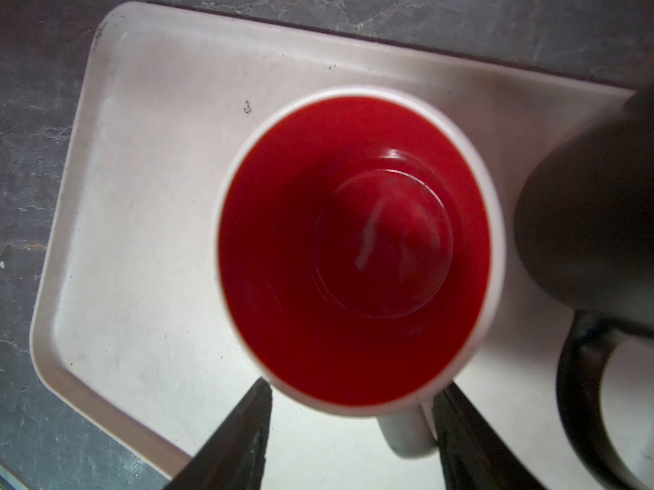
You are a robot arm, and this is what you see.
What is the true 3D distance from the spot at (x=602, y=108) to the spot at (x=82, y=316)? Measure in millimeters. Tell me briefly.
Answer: roughly 352 mm
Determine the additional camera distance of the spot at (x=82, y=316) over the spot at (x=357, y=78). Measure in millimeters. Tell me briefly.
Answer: 76 mm more distance.
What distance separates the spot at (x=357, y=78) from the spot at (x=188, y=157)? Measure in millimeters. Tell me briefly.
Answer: Around 123 mm, point to point.
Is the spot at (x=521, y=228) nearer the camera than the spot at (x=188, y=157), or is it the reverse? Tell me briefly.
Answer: The spot at (x=521, y=228).
